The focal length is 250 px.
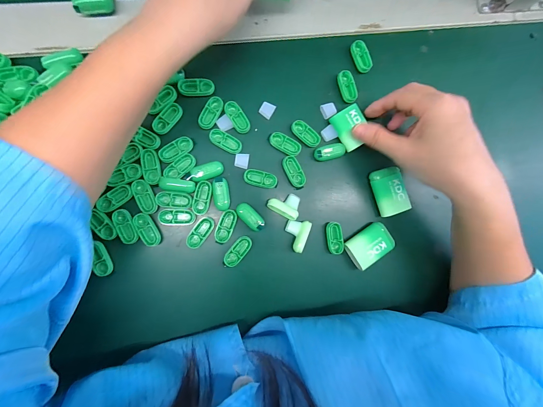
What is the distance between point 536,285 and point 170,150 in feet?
1.143

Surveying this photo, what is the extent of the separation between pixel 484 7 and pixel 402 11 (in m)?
0.105

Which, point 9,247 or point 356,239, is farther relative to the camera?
point 356,239

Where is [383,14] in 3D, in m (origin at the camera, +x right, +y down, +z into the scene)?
(0.130, -0.219, 0.293)

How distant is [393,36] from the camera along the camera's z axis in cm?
29.4

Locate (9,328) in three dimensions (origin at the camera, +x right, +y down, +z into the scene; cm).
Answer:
(-16.0, 7.6, 15.4)

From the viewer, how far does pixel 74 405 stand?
0.170 meters

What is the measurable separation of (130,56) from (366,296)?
0.298 meters

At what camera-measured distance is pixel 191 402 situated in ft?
0.609

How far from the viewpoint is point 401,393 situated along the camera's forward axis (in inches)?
6.96

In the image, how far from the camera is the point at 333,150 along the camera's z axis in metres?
0.269

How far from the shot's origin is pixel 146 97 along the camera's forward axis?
175mm

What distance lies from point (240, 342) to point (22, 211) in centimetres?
19.1

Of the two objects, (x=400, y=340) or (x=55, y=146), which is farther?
(x=400, y=340)

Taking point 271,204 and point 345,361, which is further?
point 271,204

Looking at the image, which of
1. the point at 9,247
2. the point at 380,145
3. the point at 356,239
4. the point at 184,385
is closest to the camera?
the point at 9,247

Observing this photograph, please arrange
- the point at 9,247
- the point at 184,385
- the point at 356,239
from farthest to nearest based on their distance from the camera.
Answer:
the point at 356,239 → the point at 184,385 → the point at 9,247

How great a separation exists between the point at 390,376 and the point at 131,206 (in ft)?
0.864

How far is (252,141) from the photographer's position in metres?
0.271

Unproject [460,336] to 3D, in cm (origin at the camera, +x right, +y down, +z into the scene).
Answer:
(14.8, 10.4, 19.8)

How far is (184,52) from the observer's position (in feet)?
0.594

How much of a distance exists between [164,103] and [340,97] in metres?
0.184

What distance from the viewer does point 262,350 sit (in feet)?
0.763
